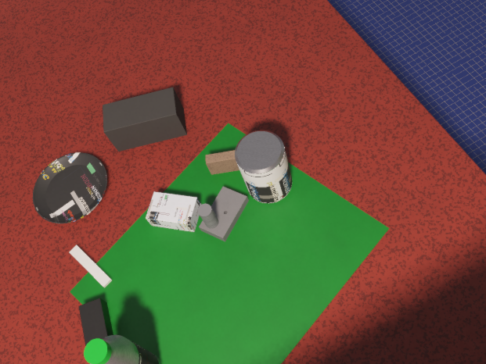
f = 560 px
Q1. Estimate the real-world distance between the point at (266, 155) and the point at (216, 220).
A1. 137 mm

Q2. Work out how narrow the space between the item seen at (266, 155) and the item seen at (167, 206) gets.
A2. 80 mm

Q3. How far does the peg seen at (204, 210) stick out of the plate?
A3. 48 mm

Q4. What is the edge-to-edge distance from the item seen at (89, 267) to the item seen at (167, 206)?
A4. 106 mm

